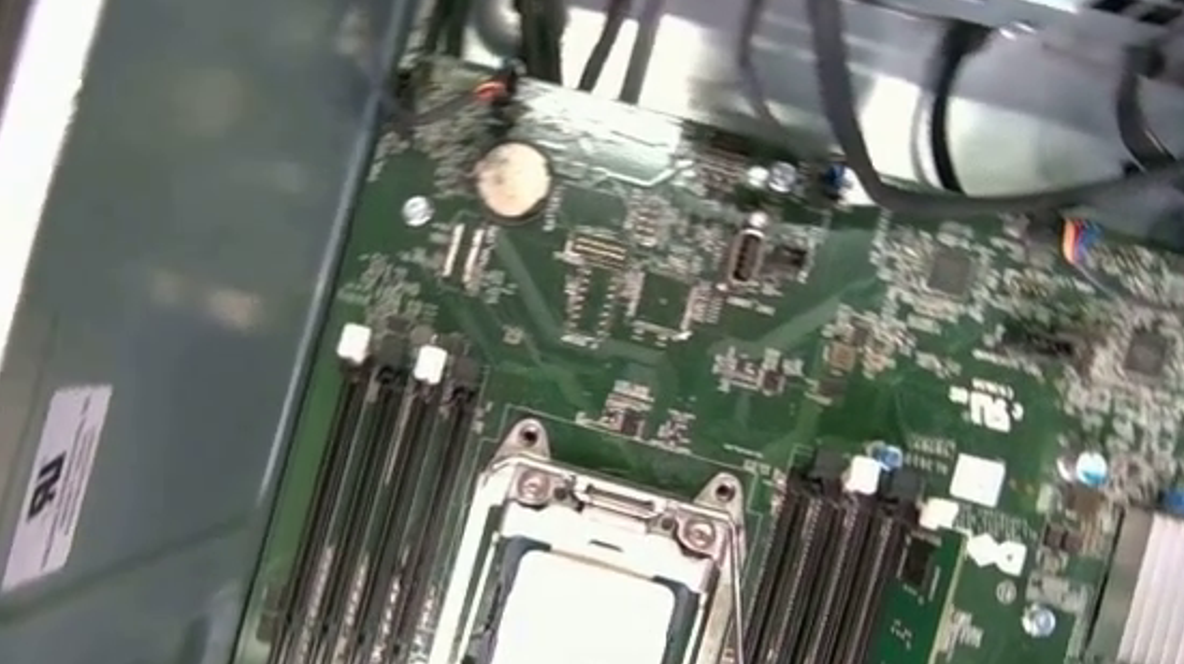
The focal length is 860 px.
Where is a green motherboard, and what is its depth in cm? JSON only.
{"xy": [955, 420], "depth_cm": 23.3}
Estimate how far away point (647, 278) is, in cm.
23.5
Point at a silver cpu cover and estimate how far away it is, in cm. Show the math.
Pixel: (583, 574)
Opposite edges: (445, 595), (717, 657)
Span in the image = √((717 - 445)² + (657 - 595)²) = 279 px
Physical span ≈ 7.6 cm
Distance from the camera = focal length · physical span / span in the image = 860 · 7.6 / 279 = 23.4 cm
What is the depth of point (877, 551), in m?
0.227
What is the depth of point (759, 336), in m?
0.234
